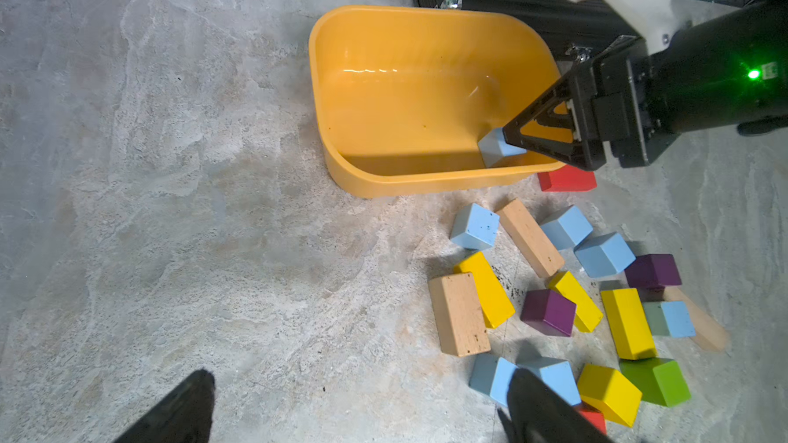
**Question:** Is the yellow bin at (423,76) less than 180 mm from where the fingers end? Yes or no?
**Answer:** No.

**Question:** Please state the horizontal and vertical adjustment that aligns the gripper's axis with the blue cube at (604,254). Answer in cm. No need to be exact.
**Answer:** To center the blue cube at (604,254) on the tool axis, the gripper moves 24 cm to the right and 8 cm down.

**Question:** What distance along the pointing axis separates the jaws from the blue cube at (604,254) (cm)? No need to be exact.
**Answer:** 18 cm forward.

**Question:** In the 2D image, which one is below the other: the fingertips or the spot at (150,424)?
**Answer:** The spot at (150,424) appears below the fingertips in the 2D image.

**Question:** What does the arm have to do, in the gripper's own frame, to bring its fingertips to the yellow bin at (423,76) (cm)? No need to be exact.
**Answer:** Shift 7 cm to the right, 6 cm up and 30 cm forward.

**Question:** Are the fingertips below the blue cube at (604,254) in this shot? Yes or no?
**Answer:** Yes.

